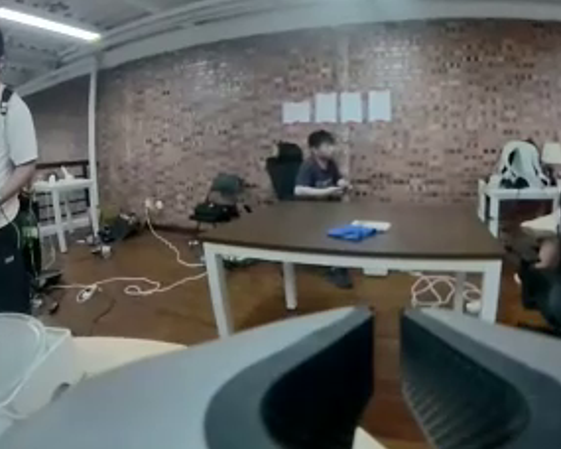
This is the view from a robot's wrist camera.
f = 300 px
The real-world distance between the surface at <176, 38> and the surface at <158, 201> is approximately 2.11m.
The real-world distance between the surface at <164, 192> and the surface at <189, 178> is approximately 0.50m.
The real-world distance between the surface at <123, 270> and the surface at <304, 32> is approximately 2.94m.
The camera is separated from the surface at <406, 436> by 1.00m.
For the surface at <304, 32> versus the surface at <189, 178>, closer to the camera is the surface at <304, 32>.
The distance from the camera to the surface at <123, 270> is 2.90m.
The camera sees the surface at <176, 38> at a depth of 3.42m.
